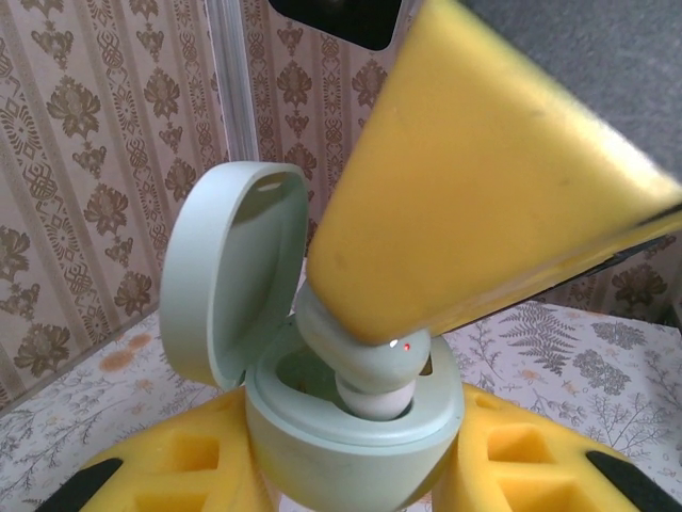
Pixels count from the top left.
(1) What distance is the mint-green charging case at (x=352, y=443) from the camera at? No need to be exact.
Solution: Seen from the camera, the mint-green charging case at (x=352, y=443) lies at a depth of 6 centimetres.
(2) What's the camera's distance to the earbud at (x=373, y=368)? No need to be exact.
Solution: The earbud at (x=373, y=368) appears at a camera distance of 6 centimetres.
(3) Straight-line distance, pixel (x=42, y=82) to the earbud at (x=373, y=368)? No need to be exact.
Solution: The actual distance between pixel (x=42, y=82) and the earbud at (x=373, y=368) is close to 59 centimetres.
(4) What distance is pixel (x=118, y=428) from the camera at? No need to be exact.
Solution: In this image, the depth of pixel (x=118, y=428) is roughly 44 centimetres.
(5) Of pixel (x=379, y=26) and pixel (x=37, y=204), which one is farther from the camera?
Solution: As for pixel (x=37, y=204) and pixel (x=379, y=26), the farther away is pixel (x=37, y=204).
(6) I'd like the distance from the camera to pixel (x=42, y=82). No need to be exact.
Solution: The distance from the camera to pixel (x=42, y=82) is 47 centimetres.
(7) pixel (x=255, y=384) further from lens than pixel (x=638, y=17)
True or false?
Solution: True
